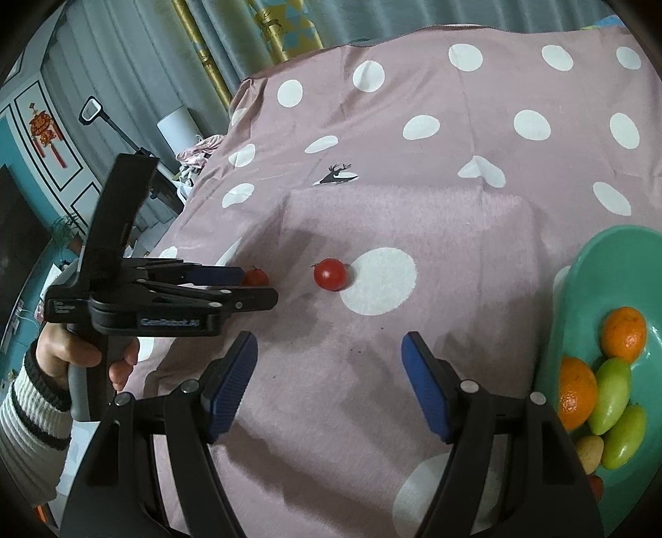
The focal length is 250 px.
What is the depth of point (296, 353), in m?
0.199
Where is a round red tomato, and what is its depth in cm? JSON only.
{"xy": [329, 273], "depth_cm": 21.6}
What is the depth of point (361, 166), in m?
0.354
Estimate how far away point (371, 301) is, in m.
0.207
